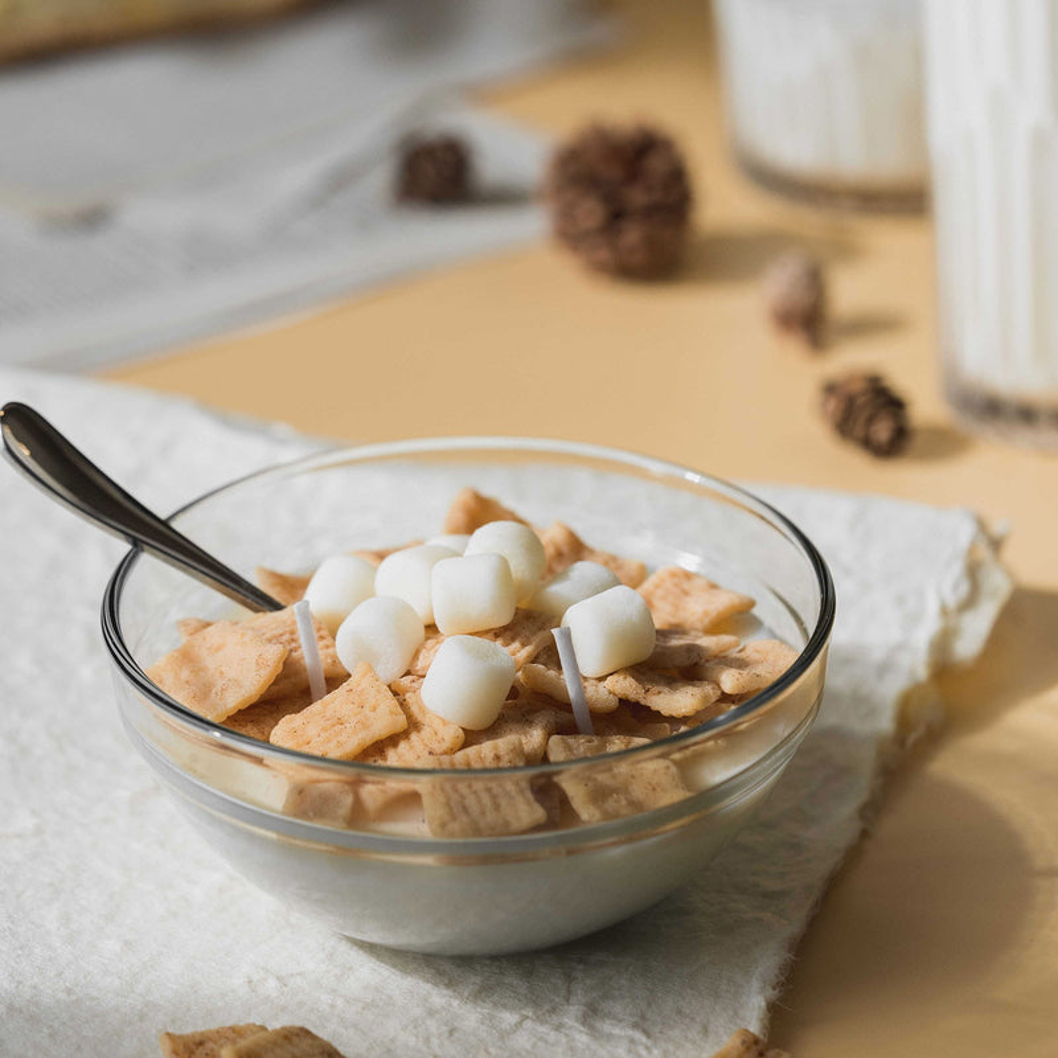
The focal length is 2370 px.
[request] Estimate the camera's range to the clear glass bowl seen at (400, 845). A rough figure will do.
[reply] 35 cm
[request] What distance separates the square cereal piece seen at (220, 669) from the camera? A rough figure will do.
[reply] 39 cm
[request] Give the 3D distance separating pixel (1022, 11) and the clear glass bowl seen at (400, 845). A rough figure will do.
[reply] 26 cm
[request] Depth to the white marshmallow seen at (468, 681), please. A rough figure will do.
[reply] 36 cm
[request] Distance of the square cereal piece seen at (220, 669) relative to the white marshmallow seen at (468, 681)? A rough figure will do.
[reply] 5 cm
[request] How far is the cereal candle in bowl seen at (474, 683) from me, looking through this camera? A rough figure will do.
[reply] 36 cm
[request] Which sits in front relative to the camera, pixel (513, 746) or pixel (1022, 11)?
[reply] pixel (513, 746)
